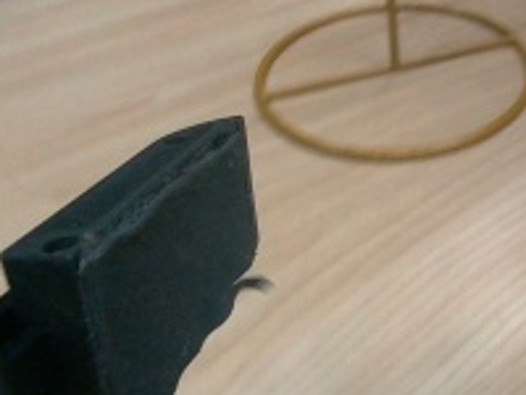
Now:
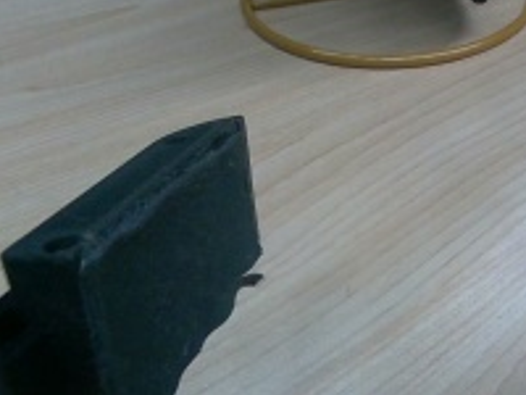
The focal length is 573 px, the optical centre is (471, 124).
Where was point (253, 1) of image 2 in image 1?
[265, 89]
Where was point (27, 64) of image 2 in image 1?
[55, 167]
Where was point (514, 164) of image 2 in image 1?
[510, 269]
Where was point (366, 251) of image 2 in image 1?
[374, 367]
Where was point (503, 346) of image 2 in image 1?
out of view
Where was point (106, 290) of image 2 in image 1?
on the gripper
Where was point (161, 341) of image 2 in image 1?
on the gripper
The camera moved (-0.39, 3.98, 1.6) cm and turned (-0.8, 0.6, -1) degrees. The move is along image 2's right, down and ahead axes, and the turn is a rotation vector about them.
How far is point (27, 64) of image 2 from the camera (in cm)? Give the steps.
In image 1: (55, 167)
Lens distortion: small
Corrected for the turn = (55, 167) rotated by (0.8, -0.6, 1) degrees = (46, 152)
Disparity in y = 152 - 64 = 88 px
Pixels from centre = 152 - 124 = 28 px
Depth = (focal length * move down - pixels from centre * move ahead) / disparity = (573 * 3.98 - 28 * 1.6) / 88 = (2280.54 - 44.8) / 88 = 2235.74 / 88 = 25.4 cm
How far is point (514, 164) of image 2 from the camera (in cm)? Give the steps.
In image 1: (510, 269)
Lens distortion: small
Corrected for the turn = (510, 269) rotated by (0.8, -0.6, 1) degrees = (501, 261)
Disparity in y = 261 - 164 = 97 px
Pixels from centre = 261 - 124 = 137 px
Depth = (focal length * move down - pixels from centre * move ahead) / disparity = (573 * 3.98 - 137 * 1.6) / 97 = (2280.54 - 219.2) / 97 = 2061.34 / 97 = 21.3 cm
